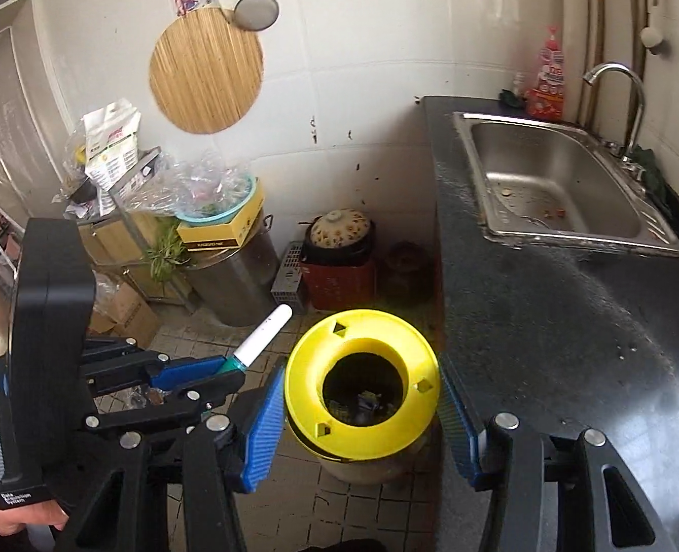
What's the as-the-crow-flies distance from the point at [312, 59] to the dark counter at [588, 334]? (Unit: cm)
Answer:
99.4 cm
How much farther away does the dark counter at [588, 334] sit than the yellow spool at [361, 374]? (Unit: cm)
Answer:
12.6 cm
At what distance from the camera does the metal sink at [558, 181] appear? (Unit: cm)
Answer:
64.5 cm
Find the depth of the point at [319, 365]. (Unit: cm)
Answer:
10.7 cm
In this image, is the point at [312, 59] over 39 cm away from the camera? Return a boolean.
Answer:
true
